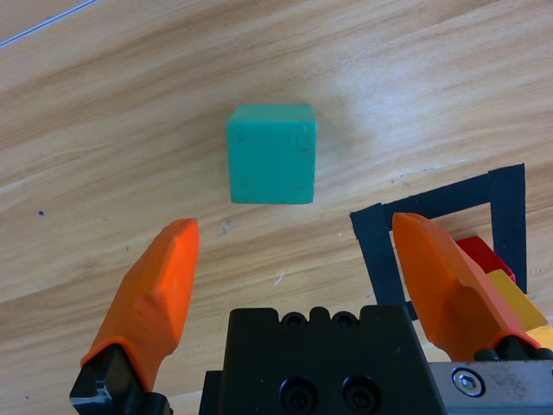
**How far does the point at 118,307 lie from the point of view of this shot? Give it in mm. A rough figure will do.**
91

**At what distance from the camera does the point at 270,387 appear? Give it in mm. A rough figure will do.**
62

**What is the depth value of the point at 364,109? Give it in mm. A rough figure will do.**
182

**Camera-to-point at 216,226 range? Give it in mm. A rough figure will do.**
219

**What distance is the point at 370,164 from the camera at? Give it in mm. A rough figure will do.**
197

